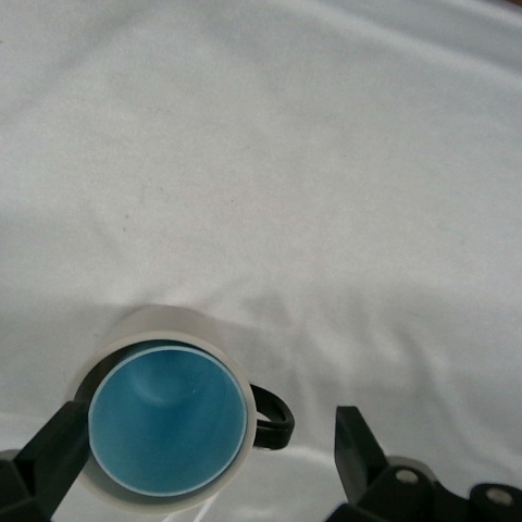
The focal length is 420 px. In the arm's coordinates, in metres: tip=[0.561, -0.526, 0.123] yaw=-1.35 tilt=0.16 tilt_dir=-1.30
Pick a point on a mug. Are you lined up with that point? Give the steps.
Mug: at (174, 408)
Spot straight below the gripper: (197, 351)
Error right in the image ≈ -0.015 m
Error up in the image ≈ -0.031 m
Image right, in the arm's axes = (cos(yaw), sin(yaw)) = (cos(-1.35), sin(-1.35)) = (0.219, -0.976)
Image up, in the arm's axes = (-sin(yaw), cos(yaw)) = (0.976, 0.219)
Move = error right · image right + error up · image up = -0.015 · (0.219, -0.976) + (-0.031) · (0.976, 0.219) = (-0.034, 0.008) m
Target = tip + move = (0.561, -0.526) + (-0.034, 0.008) = (0.527, -0.518) m
Distance to move = √((-0.034)² + 0.008²) = 0.035 m
Lined up (within 0.02 m)? 0.035 ≥ 0.02, so no
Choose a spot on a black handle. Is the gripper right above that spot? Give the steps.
Black handle: at (273, 434)
Spot straight below the gripper: (197, 351)
Error right in the image ≈ 0.043 m
Error up in the image ≈ -0.047 m
Image right, in the arm's axes = (cos(yaw), sin(yaw)) = (cos(-1.35), sin(-1.35)) = (0.219, -0.976)
Image up, in the arm's axes = (-sin(yaw), cos(yaw)) = (0.976, 0.219)
Move = error right · image right + error up · image up = 0.043 · (0.219, -0.976) + (-0.047) · (0.976, 0.219) = (-0.036, -0.052) m
Target = tip + move = (0.561, -0.526) + (-0.036, -0.052) = (0.525, -0.578) m
Distance to move = √((-0.036)² + (-0.052)²) = 0.063 m
Lined up (within 0.02 m)? 0.063 ≥ 0.02, so no
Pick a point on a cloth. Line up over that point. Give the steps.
Cloth: at (343, 178)
Spot straight below the gripper: (197, 351)
Error right in the image ≈ 0.104 m
Error up in the image ≈ 0.110 m
Image right, in the arm's axes = (cos(yaw), sin(yaw)) = (cos(-1.35), sin(-1.35)) = (0.219, -0.976)
Image up, in the arm's axes = (-sin(yaw), cos(yaw)) = (0.976, 0.219)
Move = error right · image right + error up · image up = 0.104 · (0.219, -0.976) + 0.110 · (0.976, 0.219) = (0.130, -0.077) m
Target = tip + move = (0.561, -0.526) + (0.130, -0.077) = (0.691, -0.603) m
Distance to move = √(0.130² + (-0.077)²) = 0.151 m
Lined up before the move (within 0.02 m)? 0.151 ≥ 0.02, so no
